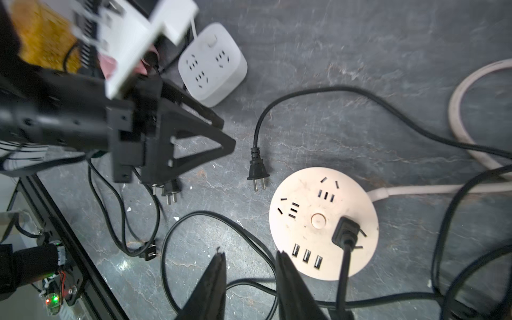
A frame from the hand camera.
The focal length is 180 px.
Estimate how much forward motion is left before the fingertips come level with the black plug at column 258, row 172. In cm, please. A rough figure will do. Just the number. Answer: 14
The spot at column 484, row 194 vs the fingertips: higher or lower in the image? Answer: Higher.
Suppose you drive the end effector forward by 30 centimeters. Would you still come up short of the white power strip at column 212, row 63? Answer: No.
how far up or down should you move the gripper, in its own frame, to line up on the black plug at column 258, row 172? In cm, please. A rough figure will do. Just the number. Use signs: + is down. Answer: 3
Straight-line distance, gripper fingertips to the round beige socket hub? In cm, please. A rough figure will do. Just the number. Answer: 12
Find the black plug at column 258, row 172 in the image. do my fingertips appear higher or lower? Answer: Lower.
